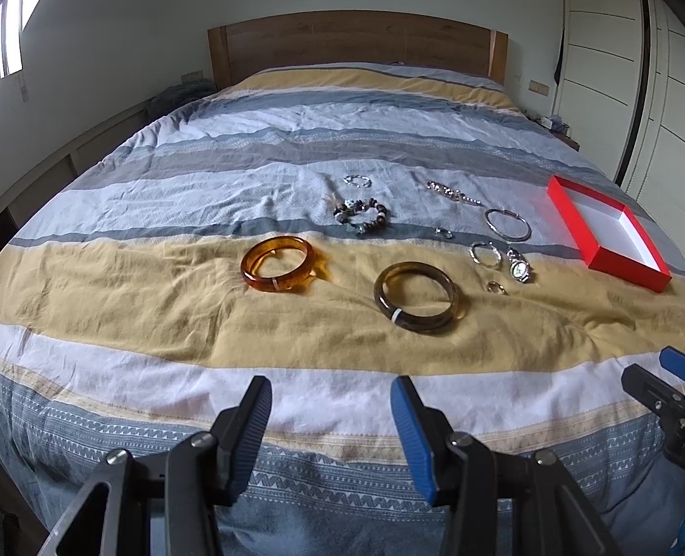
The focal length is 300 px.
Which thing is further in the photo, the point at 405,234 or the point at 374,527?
the point at 405,234

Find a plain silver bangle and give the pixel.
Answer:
(507,224)

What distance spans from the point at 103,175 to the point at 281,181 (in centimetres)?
54.3

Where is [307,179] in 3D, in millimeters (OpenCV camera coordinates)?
(-50, -146, 426)

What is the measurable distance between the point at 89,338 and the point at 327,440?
26.2 centimetres

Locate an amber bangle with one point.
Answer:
[277, 263]

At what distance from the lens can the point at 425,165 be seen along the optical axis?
0.476 metres

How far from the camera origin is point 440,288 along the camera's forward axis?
0.267 metres

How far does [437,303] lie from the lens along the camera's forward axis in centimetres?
25.4

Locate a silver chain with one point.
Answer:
(453,192)

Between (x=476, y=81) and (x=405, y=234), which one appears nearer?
(x=405, y=234)

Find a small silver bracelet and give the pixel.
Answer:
[357, 180]

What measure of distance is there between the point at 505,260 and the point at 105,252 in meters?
0.512

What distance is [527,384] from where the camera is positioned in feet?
0.644

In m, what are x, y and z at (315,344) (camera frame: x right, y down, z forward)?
(-0.021, 0.050, 0.224)

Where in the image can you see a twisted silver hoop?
[484,254]

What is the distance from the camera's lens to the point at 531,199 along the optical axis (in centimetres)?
42.2

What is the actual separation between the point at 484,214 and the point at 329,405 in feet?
1.108

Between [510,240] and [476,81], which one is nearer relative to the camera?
[510,240]

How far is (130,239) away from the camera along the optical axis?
334 mm

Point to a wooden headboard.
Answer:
(358, 40)

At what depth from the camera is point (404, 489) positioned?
0.461ft

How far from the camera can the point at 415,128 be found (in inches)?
27.71
